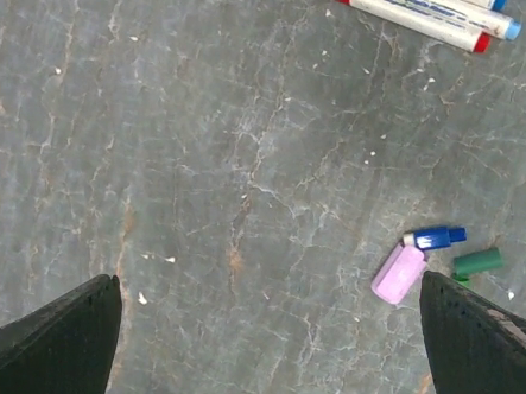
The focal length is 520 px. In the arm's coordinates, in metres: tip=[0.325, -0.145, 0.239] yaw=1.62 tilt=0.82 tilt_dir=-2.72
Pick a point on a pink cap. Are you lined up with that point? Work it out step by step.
Pink cap: pixel (405, 264)
Spot straight below the gripper: (387, 202)
Offset right in the picture ≈ 0.014 m
Offset up in the picture ≈ -0.040 m
Picture right, in the arm's axes = (cos(yaw), sin(yaw)) = (cos(1.62), sin(1.62)) = (-0.049, 0.999)
Picture up, in the arm's axes = (-sin(yaw), cos(yaw)) = (-0.999, -0.049)
Move = offset right × picture right + offset up × picture up = 0.014 × (-0.049, 0.999) + (-0.040) × (-0.999, -0.049) = (0.039, 0.016) m
Goal = tip + move = (0.325, -0.145) + (0.039, 0.016) = (0.364, -0.129) m
Distance to move = √(0.039² + 0.016²) = 0.042 m
Lined up (within 0.02 m)? 0.042 ≥ 0.02, so no
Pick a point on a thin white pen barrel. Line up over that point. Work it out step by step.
Thin white pen barrel: pixel (447, 31)
Spot straight below the gripper: (387, 202)
Offset right in the picture ≈ 0.035 m
Offset up in the picture ≈ 0.108 m
Picture right, in the arm's axes = (cos(yaw), sin(yaw)) = (cos(1.62), sin(1.62)) = (-0.049, 0.999)
Picture up, in the arm's axes = (-sin(yaw), cos(yaw)) = (-0.999, -0.049)
Move = offset right × picture right + offset up × picture up = 0.035 × (-0.049, 0.999) + 0.108 × (-0.999, -0.049) = (-0.110, 0.030) m
Goal = tip + move = (0.325, -0.145) + (-0.110, 0.030) = (0.215, -0.115) m
Distance to move = √((-0.110)² + 0.030²) = 0.114 m
Lined up to begin with (within 0.02 m)? 0.114 ≥ 0.02, so no
